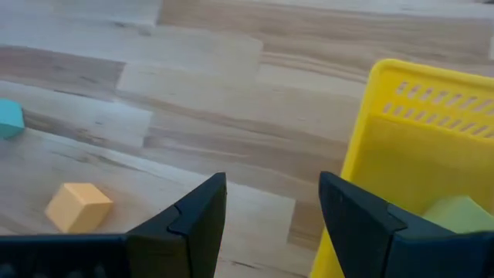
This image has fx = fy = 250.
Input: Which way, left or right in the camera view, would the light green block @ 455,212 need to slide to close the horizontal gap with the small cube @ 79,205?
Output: Left.
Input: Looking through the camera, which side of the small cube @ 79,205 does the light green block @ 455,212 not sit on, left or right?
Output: Left.
